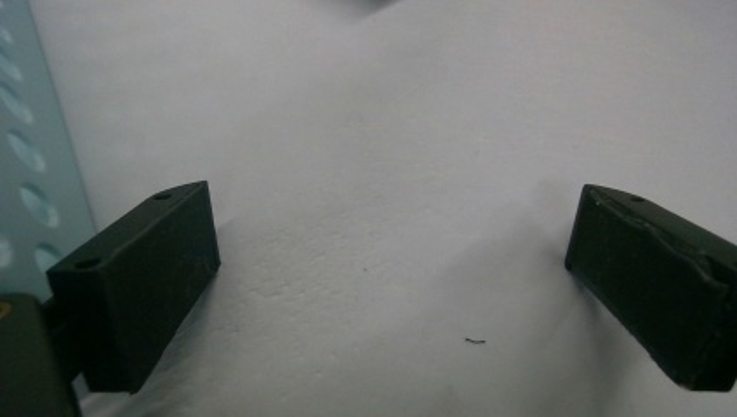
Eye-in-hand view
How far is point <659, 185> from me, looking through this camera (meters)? Somewhere near 0.109 meters.
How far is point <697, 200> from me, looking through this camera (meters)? Somewhere near 0.107 meters.
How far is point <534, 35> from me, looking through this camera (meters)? Somewhere near 0.133 meters.
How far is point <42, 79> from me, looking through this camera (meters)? Somewhere near 0.114 meters.
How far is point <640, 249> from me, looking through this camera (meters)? Somewhere near 0.067 meters.
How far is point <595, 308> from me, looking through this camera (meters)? Somewhere near 0.094 meters.
